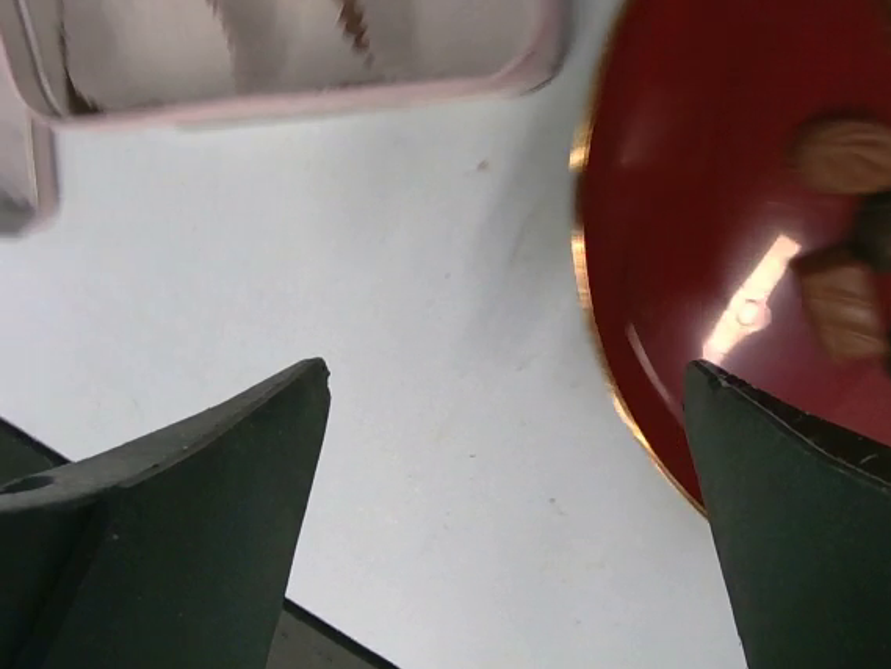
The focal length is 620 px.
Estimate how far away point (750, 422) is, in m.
0.11
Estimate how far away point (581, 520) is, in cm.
26.4
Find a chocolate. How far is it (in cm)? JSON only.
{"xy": [854, 155], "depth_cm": 18.8}
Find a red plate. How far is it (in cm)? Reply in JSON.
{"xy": [705, 157], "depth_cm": 21.1}
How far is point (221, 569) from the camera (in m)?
0.10
